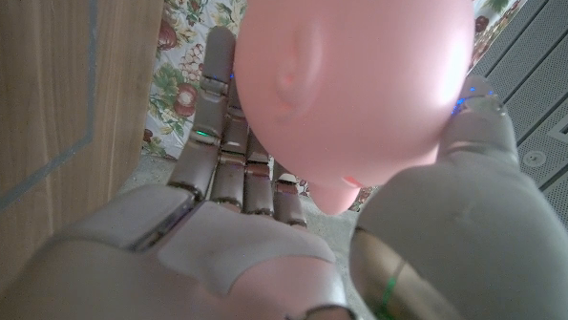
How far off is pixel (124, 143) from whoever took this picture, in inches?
Around 20.9 in
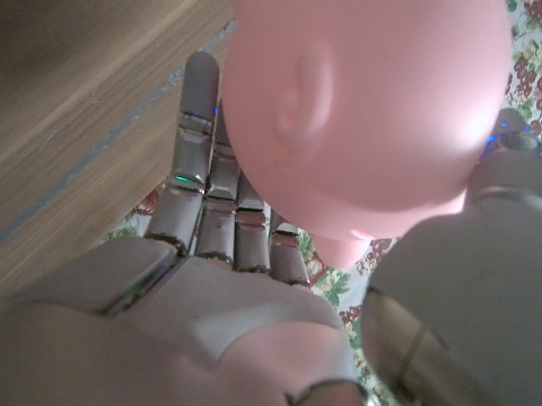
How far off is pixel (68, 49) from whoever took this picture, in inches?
Around 8.7 in
